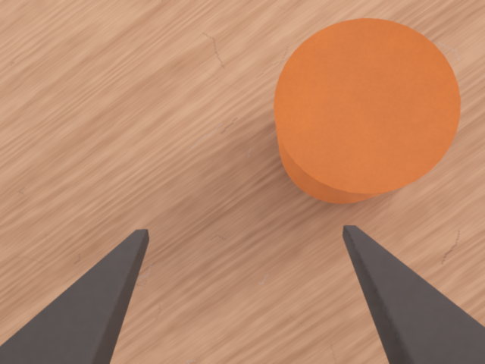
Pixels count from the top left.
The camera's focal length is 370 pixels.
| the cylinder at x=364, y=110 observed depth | 9.9 centimetres |
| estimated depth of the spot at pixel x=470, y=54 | 14.4 centimetres |
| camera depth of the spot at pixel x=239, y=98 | 15.4 centimetres |
